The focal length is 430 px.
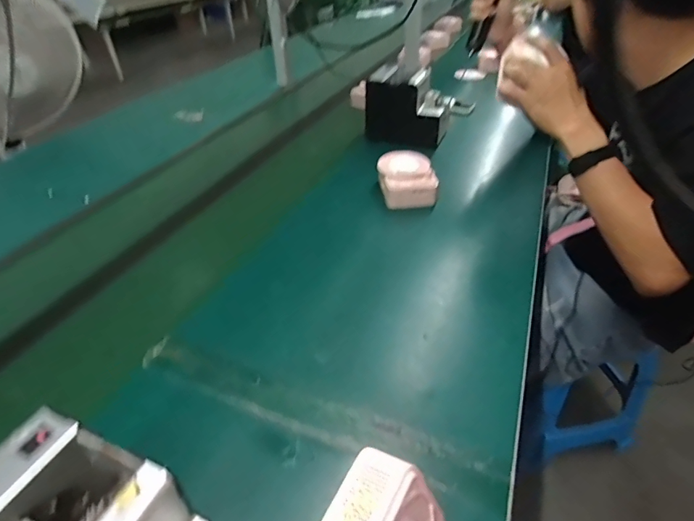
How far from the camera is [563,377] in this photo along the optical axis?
0.86 meters

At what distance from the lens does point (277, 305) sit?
2.954 ft

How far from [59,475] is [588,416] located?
1.37 m

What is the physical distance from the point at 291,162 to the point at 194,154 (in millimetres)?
712

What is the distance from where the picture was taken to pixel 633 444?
1.09 metres

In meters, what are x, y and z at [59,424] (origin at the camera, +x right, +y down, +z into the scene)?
(-0.208, 0.118, 0.311)

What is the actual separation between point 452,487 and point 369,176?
614 millimetres

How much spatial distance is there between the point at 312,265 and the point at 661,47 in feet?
2.22

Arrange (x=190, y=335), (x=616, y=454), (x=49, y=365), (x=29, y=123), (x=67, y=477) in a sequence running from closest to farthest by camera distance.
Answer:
(x=67, y=477), (x=49, y=365), (x=190, y=335), (x=616, y=454), (x=29, y=123)

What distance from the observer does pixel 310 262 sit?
2.945 feet

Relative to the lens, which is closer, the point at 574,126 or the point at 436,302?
the point at 574,126

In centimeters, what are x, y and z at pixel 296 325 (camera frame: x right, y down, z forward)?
(-10.5, 13.6, 90.0)

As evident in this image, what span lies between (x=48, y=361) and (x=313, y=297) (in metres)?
0.48

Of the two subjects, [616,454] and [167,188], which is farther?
[167,188]

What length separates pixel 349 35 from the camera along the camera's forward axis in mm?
2171

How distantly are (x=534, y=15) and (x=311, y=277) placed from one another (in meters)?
2.19

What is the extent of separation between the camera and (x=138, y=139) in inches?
54.54

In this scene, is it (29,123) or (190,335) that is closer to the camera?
(190,335)

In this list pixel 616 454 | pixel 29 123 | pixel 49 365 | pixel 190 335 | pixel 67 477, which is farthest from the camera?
pixel 29 123

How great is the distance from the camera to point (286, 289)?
2.957ft

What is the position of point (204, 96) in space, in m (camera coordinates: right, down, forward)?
(-0.459, -0.526, 1.385)

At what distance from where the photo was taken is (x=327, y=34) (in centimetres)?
222.5

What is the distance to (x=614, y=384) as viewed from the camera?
1.22m
